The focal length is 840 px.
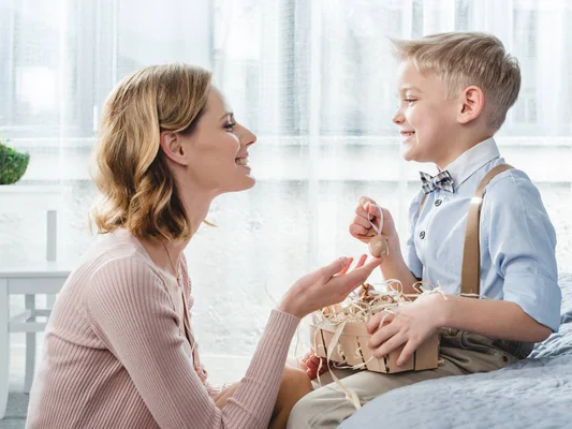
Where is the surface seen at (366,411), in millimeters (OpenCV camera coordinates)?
(107, 262, 1114)

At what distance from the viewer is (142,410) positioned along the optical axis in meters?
1.31

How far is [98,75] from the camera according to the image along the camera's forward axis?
348cm

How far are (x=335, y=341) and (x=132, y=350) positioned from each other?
31cm

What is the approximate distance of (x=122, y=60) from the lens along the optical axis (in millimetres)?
3492

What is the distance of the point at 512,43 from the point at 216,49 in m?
1.22

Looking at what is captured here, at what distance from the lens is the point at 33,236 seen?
3591 mm

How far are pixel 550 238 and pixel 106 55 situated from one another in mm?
2490

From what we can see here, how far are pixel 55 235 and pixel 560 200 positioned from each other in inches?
82.4

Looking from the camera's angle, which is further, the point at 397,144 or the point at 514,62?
the point at 397,144

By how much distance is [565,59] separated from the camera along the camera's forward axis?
3.47 meters

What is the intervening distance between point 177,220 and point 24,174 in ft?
6.96

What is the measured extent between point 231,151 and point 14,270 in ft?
4.92

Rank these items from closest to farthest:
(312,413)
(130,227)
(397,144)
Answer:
(312,413) → (130,227) → (397,144)

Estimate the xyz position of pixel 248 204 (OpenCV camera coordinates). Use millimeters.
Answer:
(-157, -43, 3509)

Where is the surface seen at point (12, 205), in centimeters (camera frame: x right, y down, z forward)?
(-102, -3, 312)

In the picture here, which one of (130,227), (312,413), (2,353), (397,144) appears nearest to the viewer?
(312,413)

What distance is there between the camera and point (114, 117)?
1.50 metres

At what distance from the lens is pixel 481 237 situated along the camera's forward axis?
1450 millimetres

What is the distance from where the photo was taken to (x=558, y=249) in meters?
3.54

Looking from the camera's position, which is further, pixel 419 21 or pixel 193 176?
pixel 419 21

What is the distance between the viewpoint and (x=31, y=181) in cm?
356

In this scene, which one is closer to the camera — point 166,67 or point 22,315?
point 166,67
